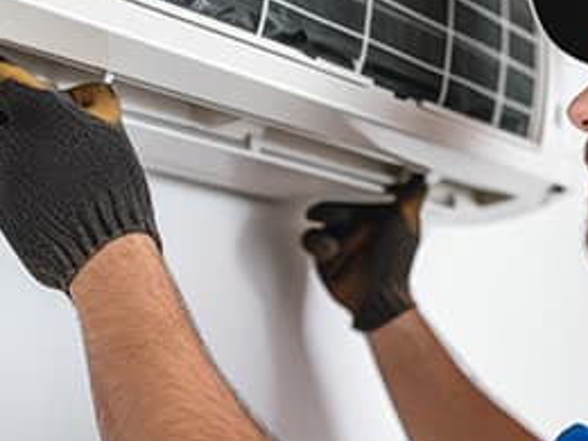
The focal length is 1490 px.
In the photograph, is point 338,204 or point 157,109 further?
point 338,204

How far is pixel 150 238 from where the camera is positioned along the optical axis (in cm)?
100

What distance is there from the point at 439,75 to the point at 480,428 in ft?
1.21

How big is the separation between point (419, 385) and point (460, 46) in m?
0.35

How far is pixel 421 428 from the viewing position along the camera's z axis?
1.46 metres

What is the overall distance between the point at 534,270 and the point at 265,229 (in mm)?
545

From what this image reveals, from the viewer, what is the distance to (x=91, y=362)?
940mm

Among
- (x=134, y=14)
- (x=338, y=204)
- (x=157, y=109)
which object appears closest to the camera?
(x=134, y=14)

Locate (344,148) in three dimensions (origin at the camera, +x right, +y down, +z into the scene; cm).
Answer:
(4, -6, 129)

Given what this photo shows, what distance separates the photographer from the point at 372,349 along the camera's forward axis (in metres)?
1.49

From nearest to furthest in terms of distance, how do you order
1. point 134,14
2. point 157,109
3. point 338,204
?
1. point 134,14
2. point 157,109
3. point 338,204

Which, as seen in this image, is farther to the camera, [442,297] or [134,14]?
[442,297]

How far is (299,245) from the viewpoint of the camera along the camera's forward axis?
1507 millimetres

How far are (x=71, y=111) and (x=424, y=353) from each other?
0.58 metres

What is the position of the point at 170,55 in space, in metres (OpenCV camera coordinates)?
(-0.08, -0.11, 1.02)

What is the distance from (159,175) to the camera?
4.38 ft

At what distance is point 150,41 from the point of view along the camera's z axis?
994 millimetres

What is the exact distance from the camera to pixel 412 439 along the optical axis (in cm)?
147

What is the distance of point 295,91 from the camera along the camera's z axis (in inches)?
43.8

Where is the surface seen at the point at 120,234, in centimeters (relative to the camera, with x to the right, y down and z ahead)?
(-11, 1, 98)

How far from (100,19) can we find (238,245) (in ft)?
1.63

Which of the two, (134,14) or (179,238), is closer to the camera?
(134,14)

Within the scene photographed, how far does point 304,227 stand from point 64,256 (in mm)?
556
